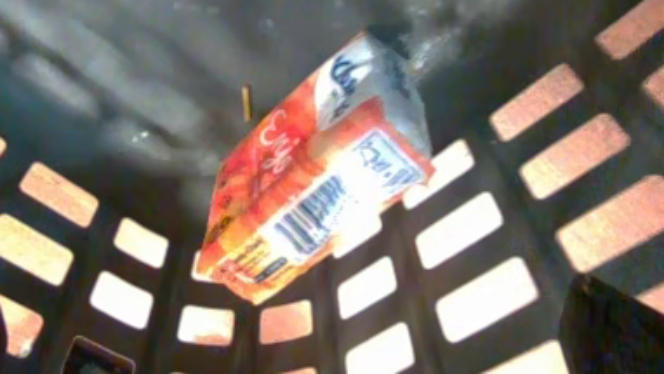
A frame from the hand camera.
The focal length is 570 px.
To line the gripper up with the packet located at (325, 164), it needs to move 1cm right.
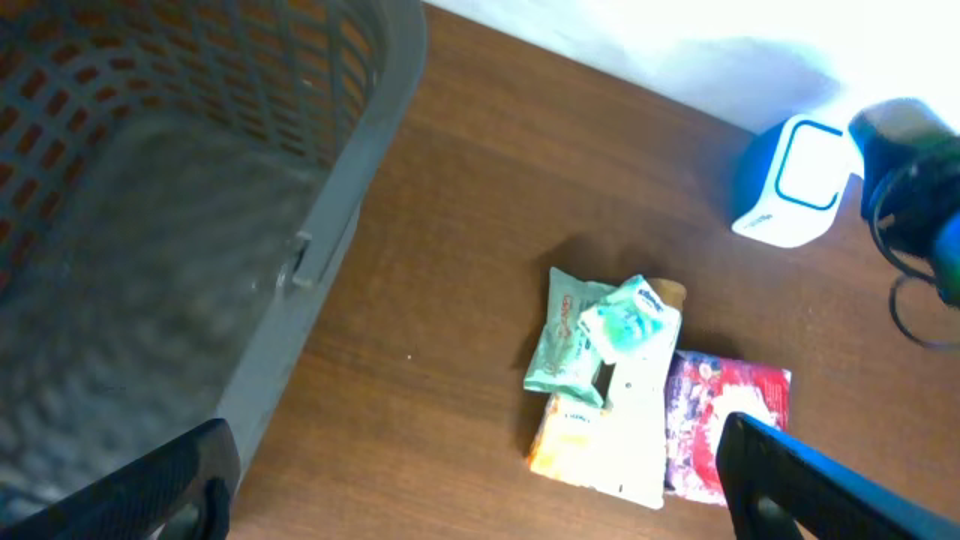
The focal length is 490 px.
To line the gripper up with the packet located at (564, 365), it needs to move 8cm right.
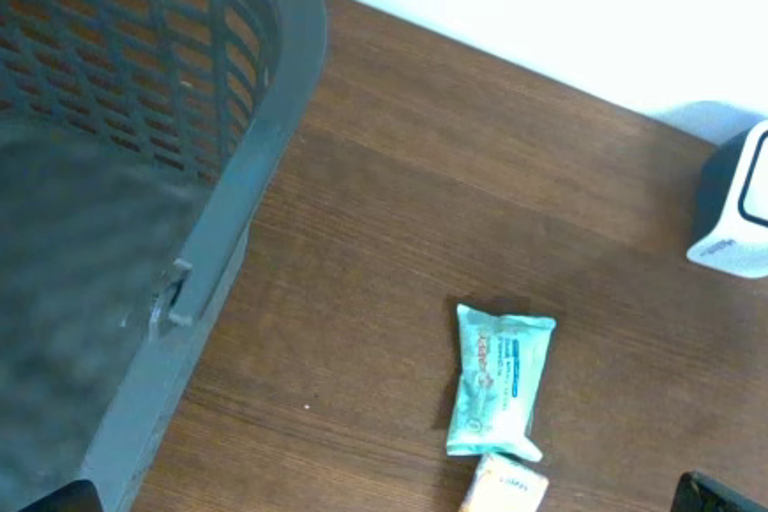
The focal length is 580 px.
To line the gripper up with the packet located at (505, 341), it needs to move 10cm right.
